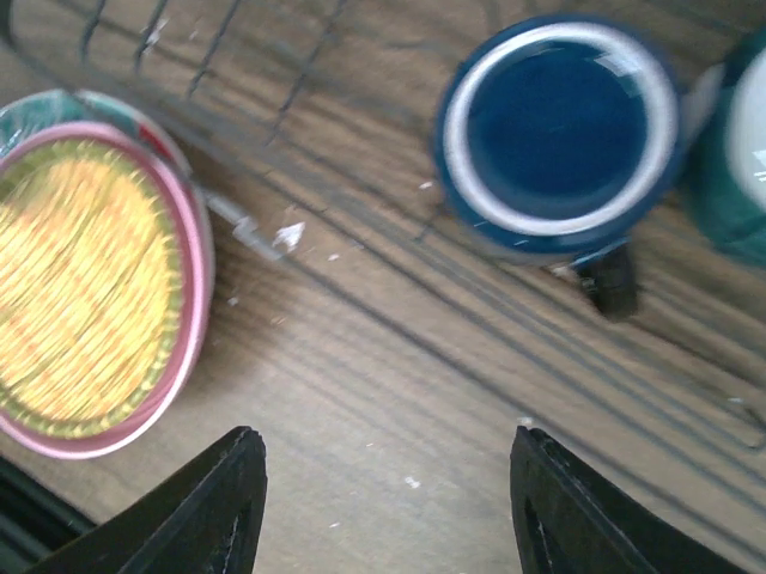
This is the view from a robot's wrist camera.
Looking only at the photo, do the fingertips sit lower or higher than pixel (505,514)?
In the photo, the fingertips appear higher than pixel (505,514).
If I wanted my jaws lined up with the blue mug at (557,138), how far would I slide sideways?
Best guess: 5.6 cm to the right.
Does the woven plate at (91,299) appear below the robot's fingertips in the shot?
No.
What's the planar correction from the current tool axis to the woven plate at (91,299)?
It's 18.4 cm to the left and 5.8 cm down in the gripper's frame.
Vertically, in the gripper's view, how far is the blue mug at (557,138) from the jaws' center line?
I'd say 5.1 cm up.
